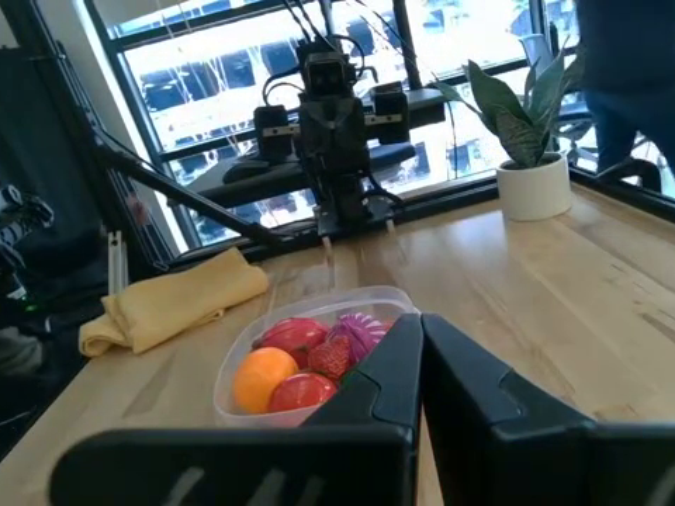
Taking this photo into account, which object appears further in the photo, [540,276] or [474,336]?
[540,276]

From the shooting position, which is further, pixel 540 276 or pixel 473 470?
pixel 540 276

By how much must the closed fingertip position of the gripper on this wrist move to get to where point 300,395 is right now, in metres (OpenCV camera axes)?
(-0.046, 0.085, 0.228)

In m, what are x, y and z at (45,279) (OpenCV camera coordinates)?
(-0.519, 0.047, 0.858)

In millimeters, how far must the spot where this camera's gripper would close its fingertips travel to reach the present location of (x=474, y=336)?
326

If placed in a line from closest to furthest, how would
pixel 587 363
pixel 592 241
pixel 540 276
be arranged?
pixel 587 363 < pixel 540 276 < pixel 592 241

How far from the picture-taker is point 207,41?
3.386 metres

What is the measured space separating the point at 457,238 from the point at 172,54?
342.4 centimetres

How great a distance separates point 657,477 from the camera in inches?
1.32

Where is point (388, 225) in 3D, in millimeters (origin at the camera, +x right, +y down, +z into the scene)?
(87, -45, 757)

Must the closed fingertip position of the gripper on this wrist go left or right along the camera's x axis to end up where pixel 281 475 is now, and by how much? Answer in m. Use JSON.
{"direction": "left", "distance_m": 0.024}

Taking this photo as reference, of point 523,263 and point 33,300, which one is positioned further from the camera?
point 33,300

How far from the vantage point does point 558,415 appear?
58 millimetres

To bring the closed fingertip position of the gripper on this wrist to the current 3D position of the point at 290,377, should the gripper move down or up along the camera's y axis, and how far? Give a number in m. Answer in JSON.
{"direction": "down", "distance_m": 0.078}

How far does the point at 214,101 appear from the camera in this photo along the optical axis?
3514 millimetres

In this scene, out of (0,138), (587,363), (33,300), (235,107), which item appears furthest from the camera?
(235,107)

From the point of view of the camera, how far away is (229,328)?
1.858 feet

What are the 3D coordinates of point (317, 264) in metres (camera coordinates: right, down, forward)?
(-0.029, 0.018, 0.691)

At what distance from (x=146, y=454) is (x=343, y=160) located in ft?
2.264

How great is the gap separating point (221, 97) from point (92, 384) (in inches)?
129.93

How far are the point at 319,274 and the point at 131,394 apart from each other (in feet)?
0.904

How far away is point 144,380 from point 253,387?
20.0cm

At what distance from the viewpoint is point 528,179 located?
624 millimetres

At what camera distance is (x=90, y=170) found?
2.314ft

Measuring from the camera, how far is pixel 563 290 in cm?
43.9

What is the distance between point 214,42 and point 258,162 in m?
2.605

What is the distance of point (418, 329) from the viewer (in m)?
0.094
